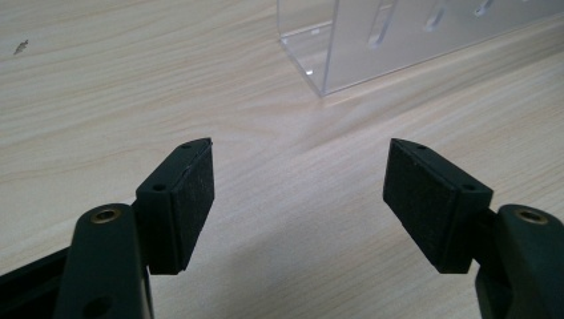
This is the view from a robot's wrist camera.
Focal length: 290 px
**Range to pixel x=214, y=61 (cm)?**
Around 19.4 cm.

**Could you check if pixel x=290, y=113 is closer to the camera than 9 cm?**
Nope.

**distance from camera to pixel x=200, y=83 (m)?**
Around 0.183 m.

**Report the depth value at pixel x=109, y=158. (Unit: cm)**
Around 15.2 cm.

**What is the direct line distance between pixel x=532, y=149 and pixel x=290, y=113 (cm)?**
Around 13.6 cm.

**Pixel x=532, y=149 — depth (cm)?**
Around 15.8 cm.

